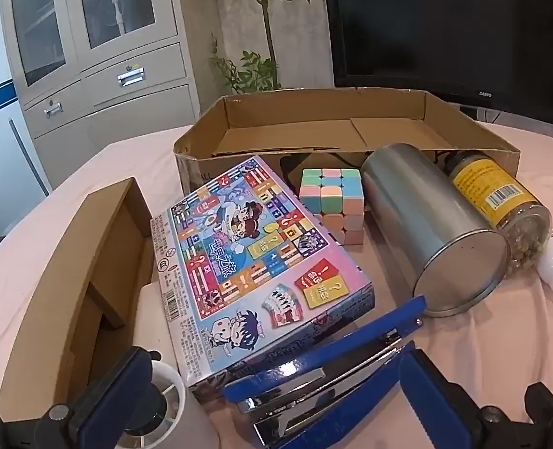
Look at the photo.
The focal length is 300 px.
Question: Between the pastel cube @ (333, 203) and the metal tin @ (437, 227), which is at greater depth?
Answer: The pastel cube sits farther back.

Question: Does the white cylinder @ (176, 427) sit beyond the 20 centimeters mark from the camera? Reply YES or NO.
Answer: NO

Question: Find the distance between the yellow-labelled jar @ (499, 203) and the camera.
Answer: 18.7 centimeters, roughly.

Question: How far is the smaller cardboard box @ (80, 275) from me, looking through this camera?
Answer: It's about 16.3 centimeters away.

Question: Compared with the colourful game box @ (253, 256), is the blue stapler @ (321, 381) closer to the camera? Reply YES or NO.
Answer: YES

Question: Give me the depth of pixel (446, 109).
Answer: About 44.6 centimeters from the camera.

